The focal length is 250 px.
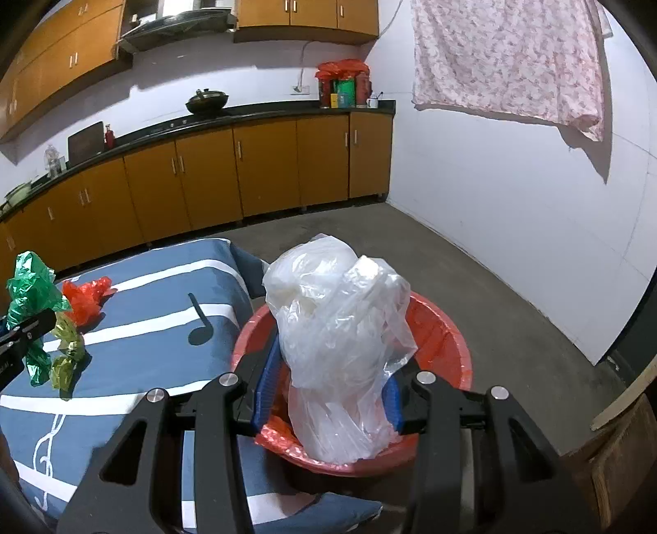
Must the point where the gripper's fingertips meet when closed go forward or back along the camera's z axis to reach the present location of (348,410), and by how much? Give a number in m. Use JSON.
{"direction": "back", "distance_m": 0.039}

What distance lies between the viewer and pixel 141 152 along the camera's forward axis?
112.9 cm

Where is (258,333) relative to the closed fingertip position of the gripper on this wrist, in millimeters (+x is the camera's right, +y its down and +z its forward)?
(-91, 48, 176)

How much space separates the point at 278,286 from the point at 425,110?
1708 millimetres

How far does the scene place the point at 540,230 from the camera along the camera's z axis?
862 millimetres

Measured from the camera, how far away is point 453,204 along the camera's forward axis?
4.531 ft

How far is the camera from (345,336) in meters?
0.08

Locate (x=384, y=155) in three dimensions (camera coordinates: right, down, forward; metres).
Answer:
(0.428, -0.863, 1.792)

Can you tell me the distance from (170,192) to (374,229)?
4.491ft

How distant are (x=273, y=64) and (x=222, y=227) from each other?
1.43 m

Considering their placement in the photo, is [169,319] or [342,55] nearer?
[169,319]

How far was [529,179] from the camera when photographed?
848 millimetres

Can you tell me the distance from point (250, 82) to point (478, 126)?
5.618 ft

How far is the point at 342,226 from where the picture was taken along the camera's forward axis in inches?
65.78

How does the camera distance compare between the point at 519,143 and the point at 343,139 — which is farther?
the point at 343,139

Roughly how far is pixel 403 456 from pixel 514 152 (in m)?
1.29

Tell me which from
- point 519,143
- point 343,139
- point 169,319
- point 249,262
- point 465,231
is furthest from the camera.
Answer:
point 343,139

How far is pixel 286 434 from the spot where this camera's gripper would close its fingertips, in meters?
0.14

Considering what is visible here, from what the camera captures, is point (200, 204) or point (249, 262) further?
point (200, 204)

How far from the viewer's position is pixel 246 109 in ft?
5.54

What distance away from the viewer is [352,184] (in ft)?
6.03

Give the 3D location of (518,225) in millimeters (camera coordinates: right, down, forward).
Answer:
(935, -207, 984)

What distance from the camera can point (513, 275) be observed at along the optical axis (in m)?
1.07

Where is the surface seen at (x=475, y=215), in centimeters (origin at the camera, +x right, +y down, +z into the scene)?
(83.1, -29.4, 124.4)

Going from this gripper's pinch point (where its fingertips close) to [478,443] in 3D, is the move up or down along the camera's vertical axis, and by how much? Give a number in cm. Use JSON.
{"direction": "down", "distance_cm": 1.8}

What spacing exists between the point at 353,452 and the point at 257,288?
607 millimetres

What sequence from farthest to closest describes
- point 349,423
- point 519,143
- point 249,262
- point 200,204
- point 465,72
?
point 200,204 → point 465,72 → point 519,143 → point 249,262 → point 349,423
